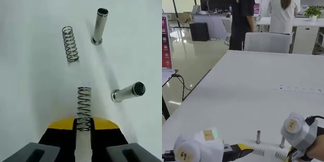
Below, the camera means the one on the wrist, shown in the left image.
1. Does the spring at [84, 100] stretch wider than 3 centimetres? (yes/no)
no
2. How far away from the viewer does the spring at [84, 100] sit? [centimetres]
13.0
